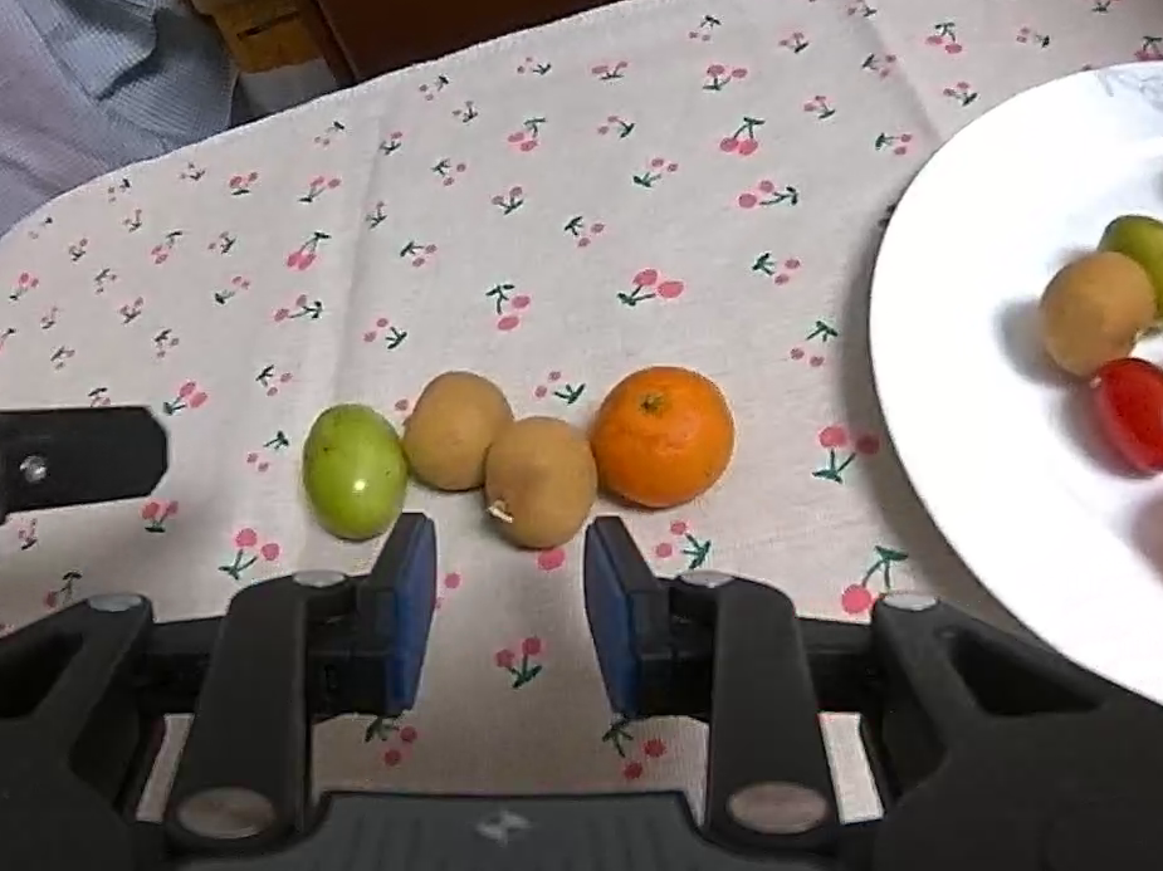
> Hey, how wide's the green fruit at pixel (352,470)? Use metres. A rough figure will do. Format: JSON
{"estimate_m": 0.03}
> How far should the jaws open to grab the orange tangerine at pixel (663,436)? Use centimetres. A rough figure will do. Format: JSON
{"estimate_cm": 3}
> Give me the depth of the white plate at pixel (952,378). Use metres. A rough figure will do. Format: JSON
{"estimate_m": 0.19}
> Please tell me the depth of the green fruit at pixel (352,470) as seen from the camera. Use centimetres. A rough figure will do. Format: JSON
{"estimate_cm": 22}
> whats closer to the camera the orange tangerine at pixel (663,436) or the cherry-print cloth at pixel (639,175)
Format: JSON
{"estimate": "orange tangerine"}
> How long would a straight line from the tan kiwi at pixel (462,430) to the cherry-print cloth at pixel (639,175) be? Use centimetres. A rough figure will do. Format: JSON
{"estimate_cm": 11}
